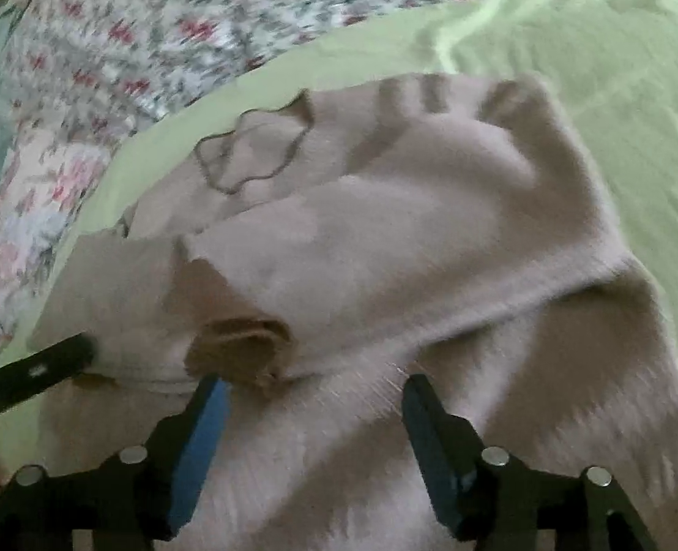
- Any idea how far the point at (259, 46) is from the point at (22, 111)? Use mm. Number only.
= 511
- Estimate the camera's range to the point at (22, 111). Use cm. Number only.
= 48.2
